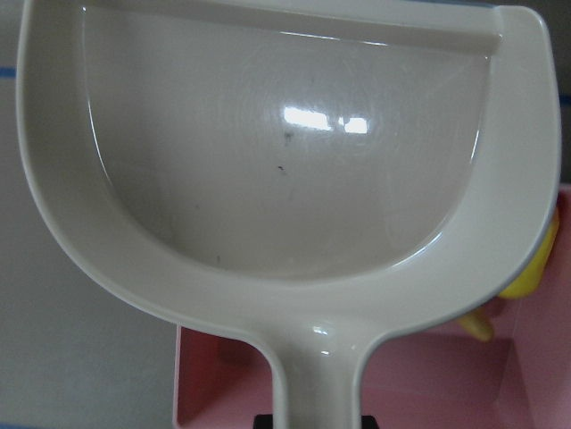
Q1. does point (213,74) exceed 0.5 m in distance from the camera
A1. No

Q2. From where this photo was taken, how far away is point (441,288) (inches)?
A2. It's 6.9 in away.

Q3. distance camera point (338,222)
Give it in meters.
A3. Close to 0.208 m.

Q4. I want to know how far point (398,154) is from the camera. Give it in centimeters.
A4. 21.3 cm or so.

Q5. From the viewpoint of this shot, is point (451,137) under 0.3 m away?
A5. Yes

